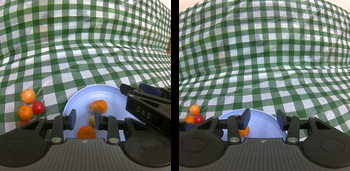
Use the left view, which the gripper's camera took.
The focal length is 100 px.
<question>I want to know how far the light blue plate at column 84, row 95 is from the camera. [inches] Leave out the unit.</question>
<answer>9.6</answer>
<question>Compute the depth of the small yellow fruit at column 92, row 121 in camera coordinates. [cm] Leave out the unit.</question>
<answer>19.9</answer>
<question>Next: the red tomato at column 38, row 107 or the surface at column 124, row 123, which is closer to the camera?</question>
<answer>surface at column 124, row 123</answer>
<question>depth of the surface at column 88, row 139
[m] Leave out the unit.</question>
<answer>0.060</answer>
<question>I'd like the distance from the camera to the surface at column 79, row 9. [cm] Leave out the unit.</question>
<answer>32.0</answer>
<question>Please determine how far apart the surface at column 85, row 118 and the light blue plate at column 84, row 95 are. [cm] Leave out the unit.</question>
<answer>5.8</answer>
